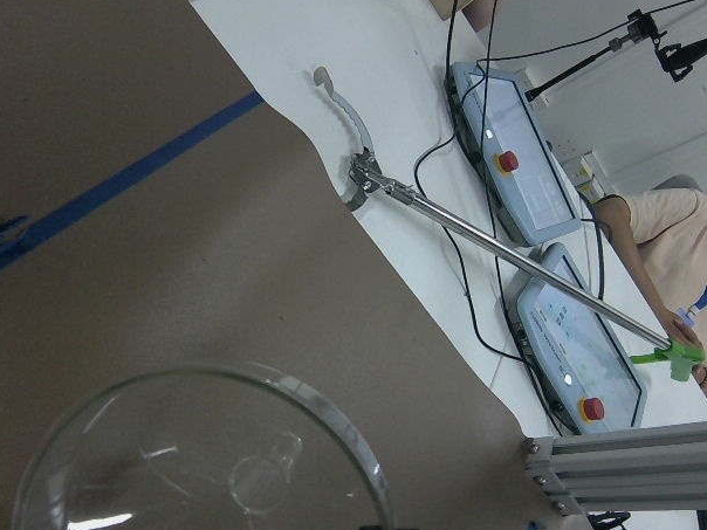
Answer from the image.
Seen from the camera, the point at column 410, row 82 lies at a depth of 75 centimetres.
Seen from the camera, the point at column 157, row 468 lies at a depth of 23 centimetres.
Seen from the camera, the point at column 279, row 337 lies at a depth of 33 centimetres.
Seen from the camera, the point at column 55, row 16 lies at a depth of 30 centimetres.
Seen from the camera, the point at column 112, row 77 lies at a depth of 32 centimetres.
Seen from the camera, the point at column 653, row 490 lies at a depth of 40 centimetres.
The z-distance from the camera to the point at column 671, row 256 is 132 centimetres.
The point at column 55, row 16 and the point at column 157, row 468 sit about 25 centimetres from each other.
